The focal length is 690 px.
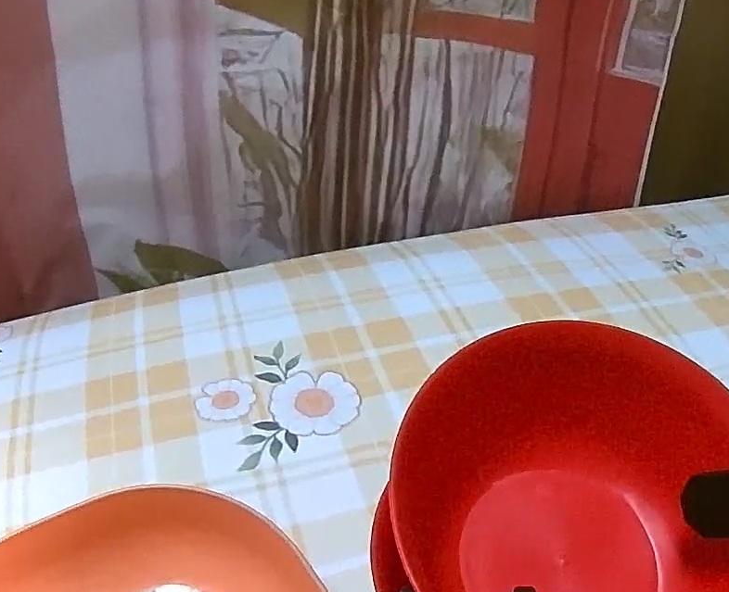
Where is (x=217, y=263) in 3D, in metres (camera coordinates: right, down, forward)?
(-0.101, -0.025, 0.473)

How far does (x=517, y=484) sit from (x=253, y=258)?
0.310 meters

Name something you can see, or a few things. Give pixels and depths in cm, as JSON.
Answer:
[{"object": "printed backdrop", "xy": [292, 46], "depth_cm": 39.3}]

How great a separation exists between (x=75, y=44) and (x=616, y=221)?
0.361 meters

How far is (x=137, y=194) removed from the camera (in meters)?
0.426

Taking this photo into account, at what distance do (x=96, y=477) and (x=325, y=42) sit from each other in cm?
27.0

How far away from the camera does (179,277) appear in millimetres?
470

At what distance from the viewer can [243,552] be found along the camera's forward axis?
0.637 ft

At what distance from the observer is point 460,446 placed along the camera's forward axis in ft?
0.648

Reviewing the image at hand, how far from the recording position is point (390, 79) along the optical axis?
42.0cm

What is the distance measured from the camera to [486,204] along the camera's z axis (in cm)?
47.8

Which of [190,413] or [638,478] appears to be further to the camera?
[190,413]

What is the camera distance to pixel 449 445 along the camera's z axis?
19.4 centimetres

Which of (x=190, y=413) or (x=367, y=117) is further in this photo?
(x=367, y=117)

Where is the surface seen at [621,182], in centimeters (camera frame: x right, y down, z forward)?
(18.9, -9.1, 49.5)

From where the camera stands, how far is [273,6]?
37.6cm

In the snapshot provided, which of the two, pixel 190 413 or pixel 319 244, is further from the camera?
pixel 319 244

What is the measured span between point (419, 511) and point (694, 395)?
0.307 feet
